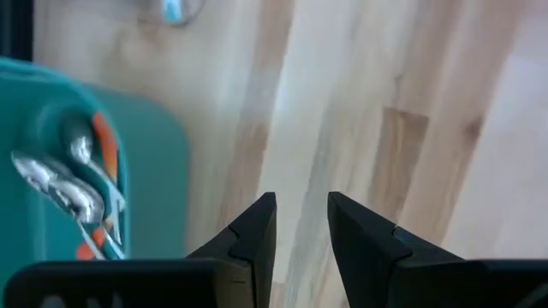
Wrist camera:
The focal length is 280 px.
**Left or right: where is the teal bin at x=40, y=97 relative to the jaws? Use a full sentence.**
In this image, the teal bin at x=40, y=97 sits on the gripper's left.

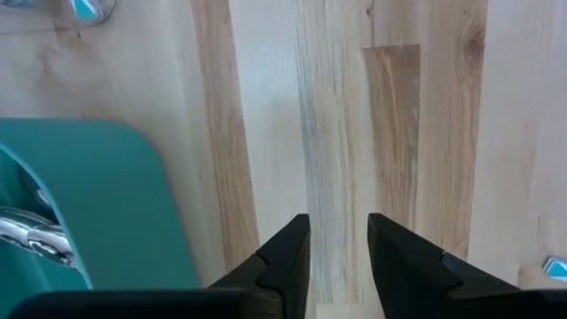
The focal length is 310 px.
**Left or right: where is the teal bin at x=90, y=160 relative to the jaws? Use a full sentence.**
In this image, the teal bin at x=90, y=160 sits on the gripper's left.

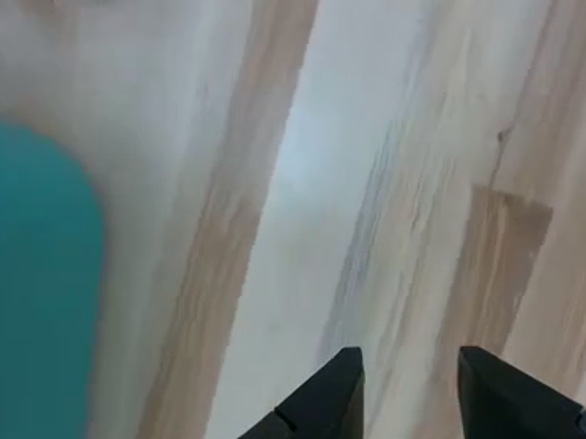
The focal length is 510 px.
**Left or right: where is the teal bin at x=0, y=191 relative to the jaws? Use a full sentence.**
In this image, the teal bin at x=0, y=191 sits on the gripper's left.

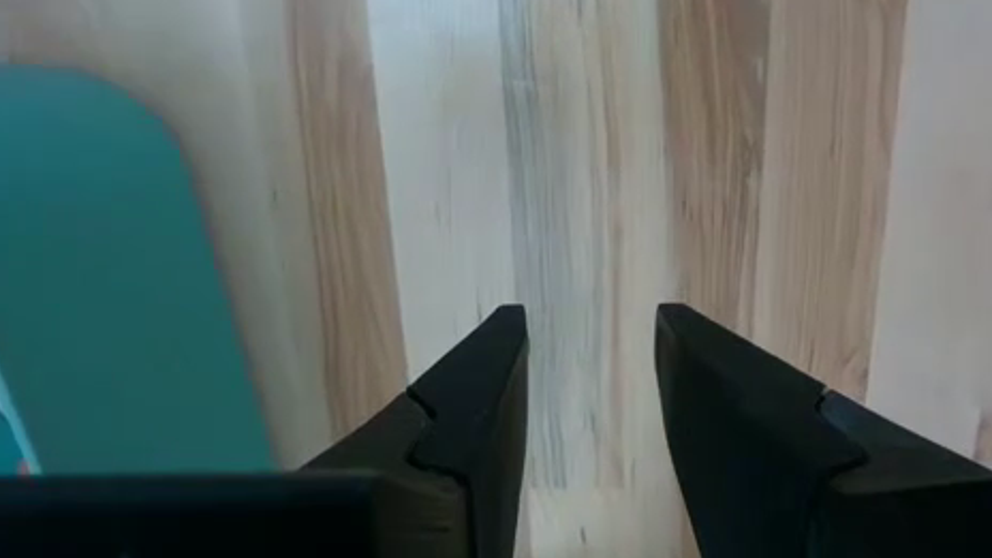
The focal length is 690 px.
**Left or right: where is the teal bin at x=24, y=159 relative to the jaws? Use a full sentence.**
In this image, the teal bin at x=24, y=159 sits on the gripper's left.

